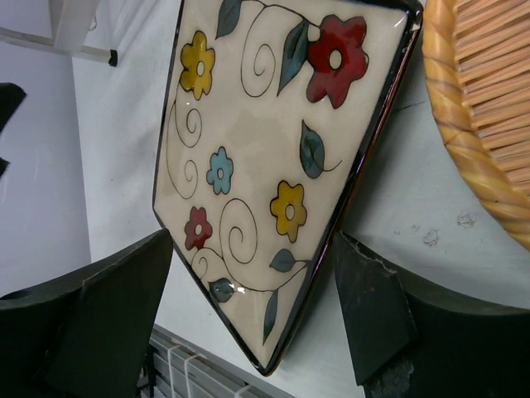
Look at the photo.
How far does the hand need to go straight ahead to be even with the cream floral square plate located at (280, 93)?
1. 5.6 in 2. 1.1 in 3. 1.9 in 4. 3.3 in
4
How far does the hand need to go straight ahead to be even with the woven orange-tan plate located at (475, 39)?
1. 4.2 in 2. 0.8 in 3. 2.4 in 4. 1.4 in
2
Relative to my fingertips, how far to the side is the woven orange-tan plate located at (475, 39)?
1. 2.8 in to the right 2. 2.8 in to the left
1
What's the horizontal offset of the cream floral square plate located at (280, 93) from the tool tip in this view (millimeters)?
14 mm to the right
